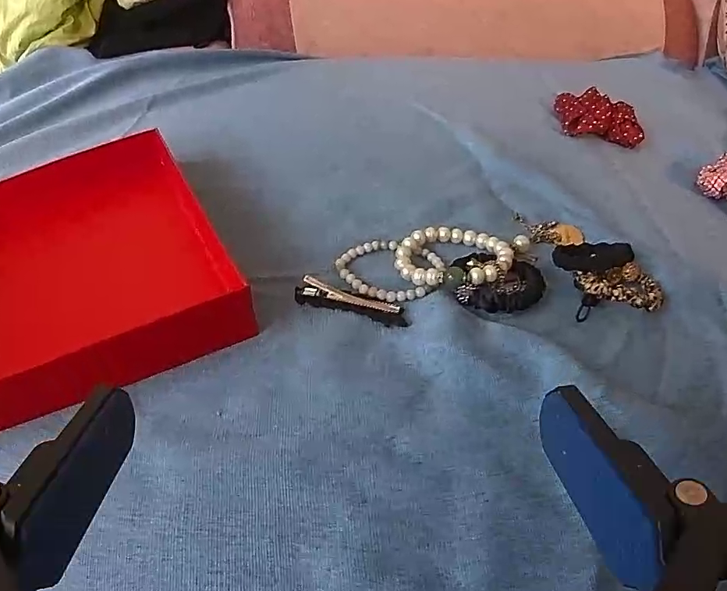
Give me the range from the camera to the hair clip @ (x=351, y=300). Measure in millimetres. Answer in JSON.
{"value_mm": 266}

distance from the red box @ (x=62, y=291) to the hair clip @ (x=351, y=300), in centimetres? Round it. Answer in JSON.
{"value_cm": 19}

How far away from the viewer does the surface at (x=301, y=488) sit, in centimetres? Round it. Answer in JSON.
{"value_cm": 19}

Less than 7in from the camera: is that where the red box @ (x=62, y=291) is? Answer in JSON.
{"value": false}

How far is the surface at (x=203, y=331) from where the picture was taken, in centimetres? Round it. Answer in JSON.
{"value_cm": 23}

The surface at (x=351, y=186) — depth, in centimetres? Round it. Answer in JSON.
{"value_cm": 36}

